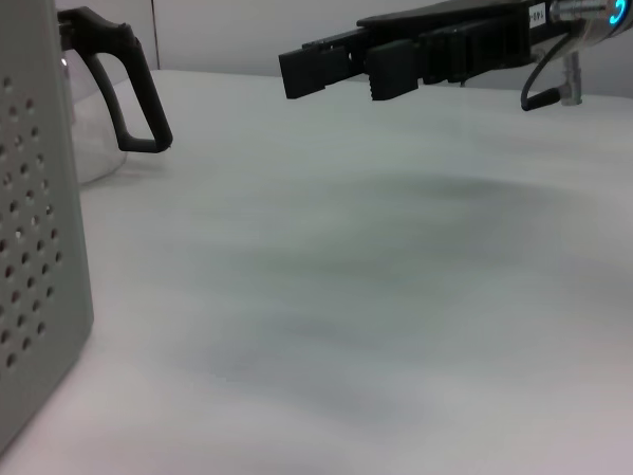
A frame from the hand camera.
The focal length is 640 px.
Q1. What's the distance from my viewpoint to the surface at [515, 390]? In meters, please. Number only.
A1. 0.280

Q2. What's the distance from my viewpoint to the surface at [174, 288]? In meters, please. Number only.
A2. 0.349

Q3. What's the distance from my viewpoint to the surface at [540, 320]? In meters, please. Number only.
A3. 0.329

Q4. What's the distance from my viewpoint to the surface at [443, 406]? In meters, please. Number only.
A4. 0.270

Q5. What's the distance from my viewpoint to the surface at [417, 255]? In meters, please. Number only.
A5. 0.387

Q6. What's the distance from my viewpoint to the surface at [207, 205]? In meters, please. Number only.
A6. 0.448

